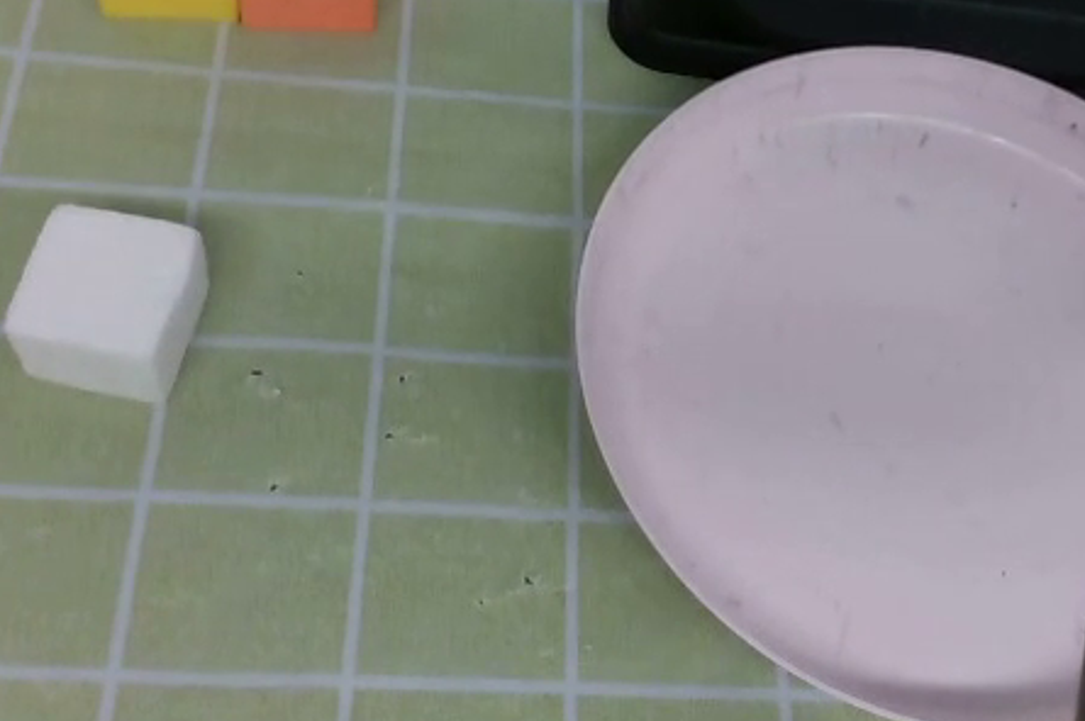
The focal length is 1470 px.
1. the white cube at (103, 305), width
4 centimeters
